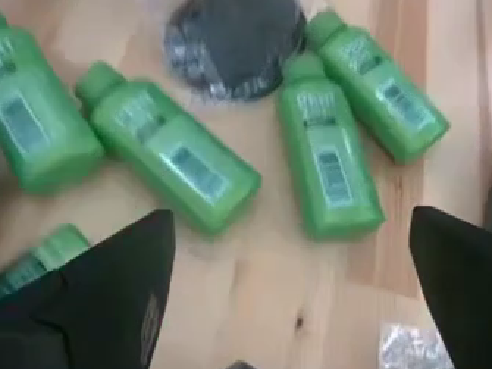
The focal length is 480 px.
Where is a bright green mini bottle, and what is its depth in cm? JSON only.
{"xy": [397, 113], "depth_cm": 25.2}
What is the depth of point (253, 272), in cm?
21.9
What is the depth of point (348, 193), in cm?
22.1
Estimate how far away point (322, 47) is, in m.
0.268
